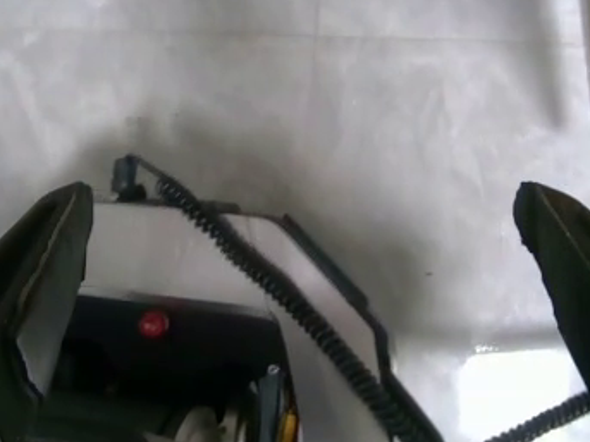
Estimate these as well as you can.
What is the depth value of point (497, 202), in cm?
The depth is 76 cm.
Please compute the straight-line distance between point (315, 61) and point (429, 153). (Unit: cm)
Around 21 cm.
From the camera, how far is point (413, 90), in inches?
The depth is 31 in.
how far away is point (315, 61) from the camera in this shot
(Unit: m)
0.81 m, roughly.
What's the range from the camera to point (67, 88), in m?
Estimated at 0.87 m.
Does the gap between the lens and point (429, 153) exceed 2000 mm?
no
